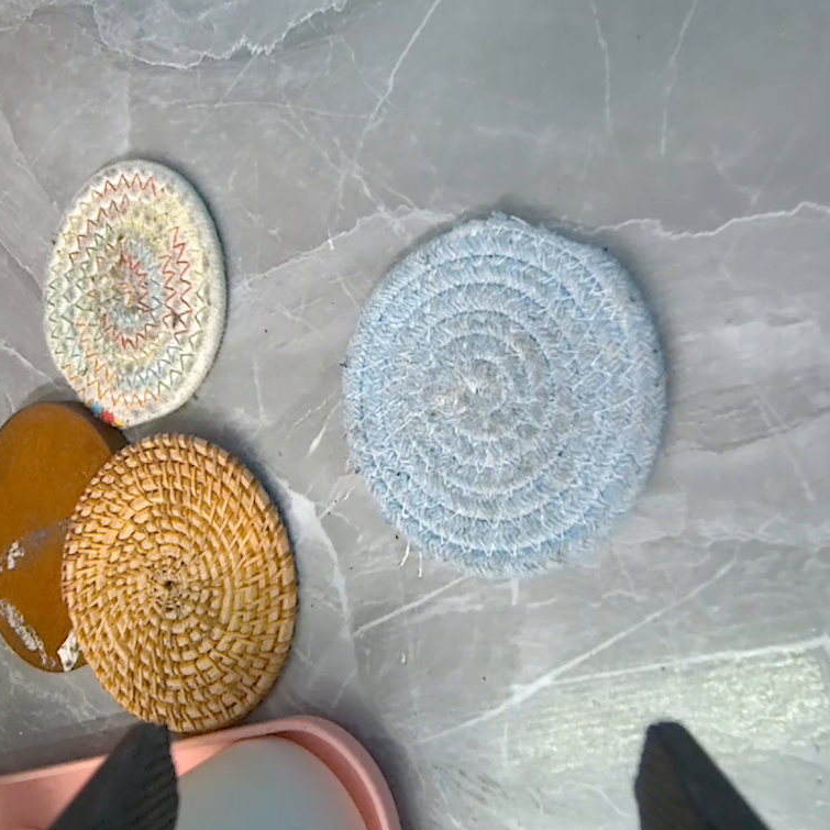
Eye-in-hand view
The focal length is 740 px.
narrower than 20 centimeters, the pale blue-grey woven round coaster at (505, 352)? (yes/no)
yes
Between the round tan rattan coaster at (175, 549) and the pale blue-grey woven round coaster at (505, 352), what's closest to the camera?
the pale blue-grey woven round coaster
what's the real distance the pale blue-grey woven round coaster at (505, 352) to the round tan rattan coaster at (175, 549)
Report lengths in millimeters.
152 millimeters
